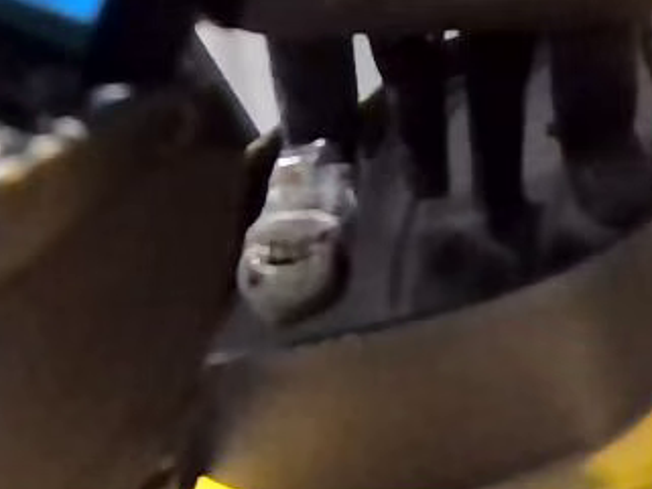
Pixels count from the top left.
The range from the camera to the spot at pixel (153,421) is 7.1 centimeters.
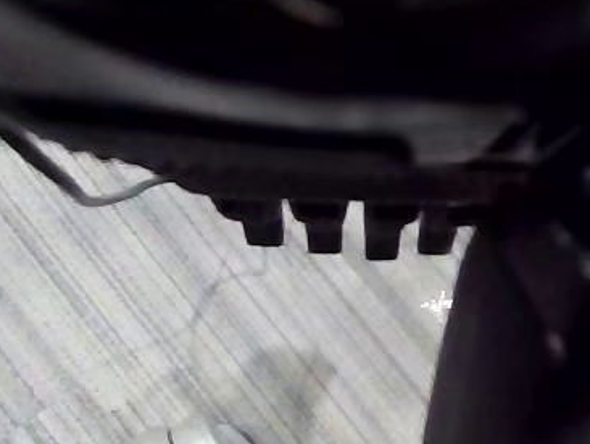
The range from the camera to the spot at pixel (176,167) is 6.5 centimeters.
